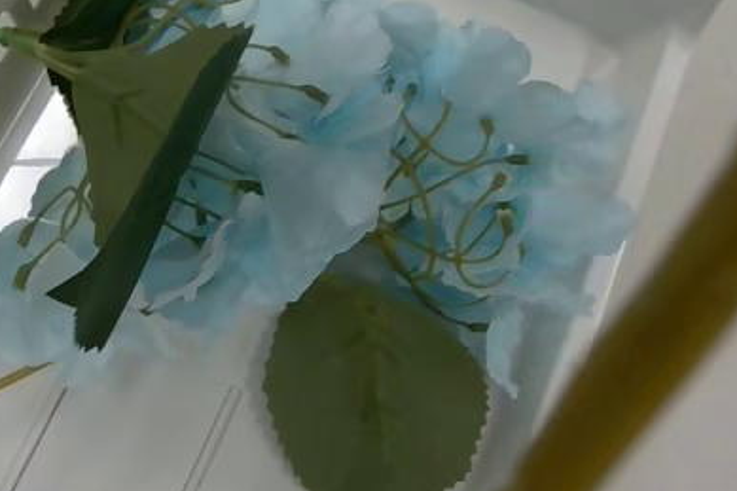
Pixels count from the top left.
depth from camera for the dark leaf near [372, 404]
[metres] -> approximately 0.284 m
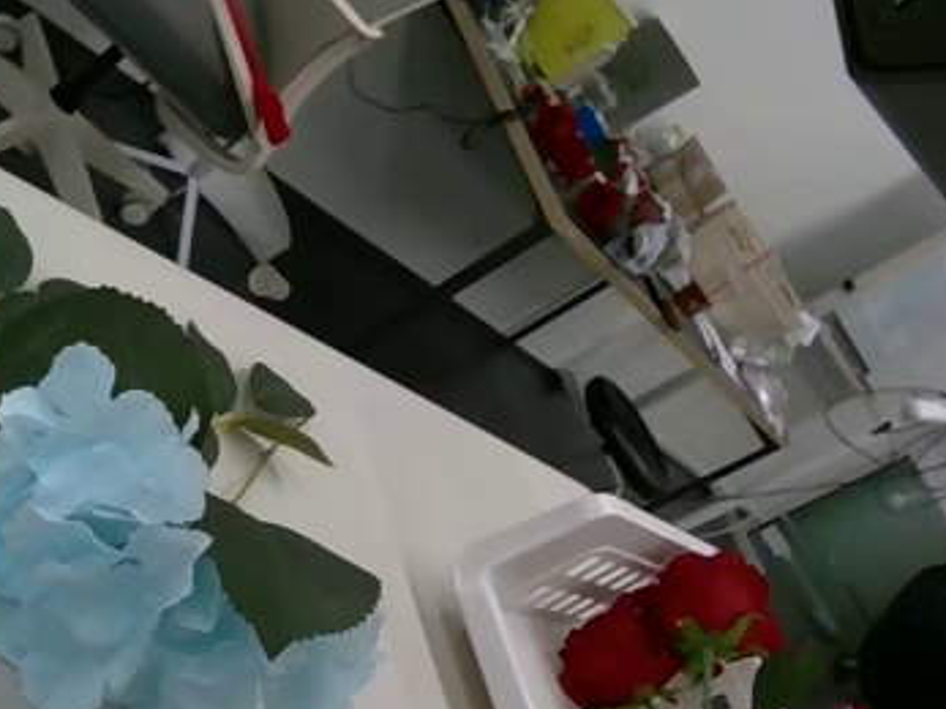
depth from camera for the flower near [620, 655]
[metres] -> approximately 0.711 m
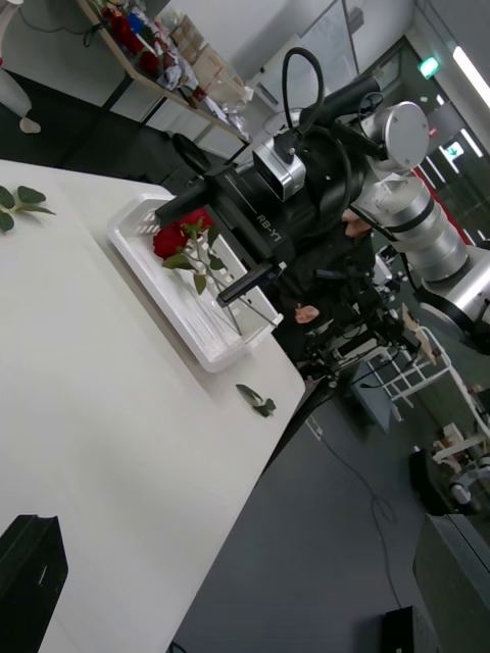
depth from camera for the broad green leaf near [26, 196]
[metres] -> approximately 0.671 m
